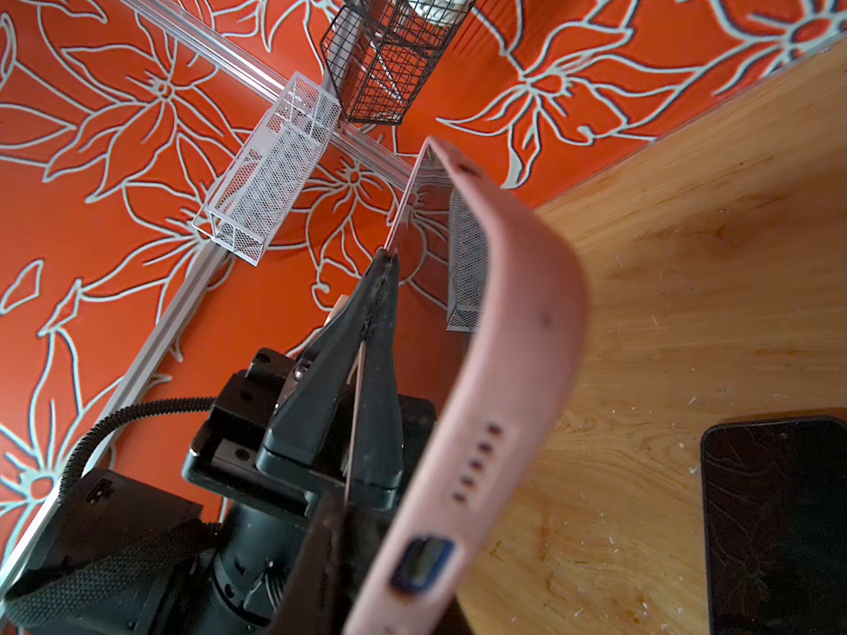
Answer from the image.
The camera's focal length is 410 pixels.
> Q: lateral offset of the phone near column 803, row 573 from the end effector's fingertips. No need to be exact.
Right 21 centimetres.
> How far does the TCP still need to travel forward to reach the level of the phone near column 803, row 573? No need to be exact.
6 centimetres.
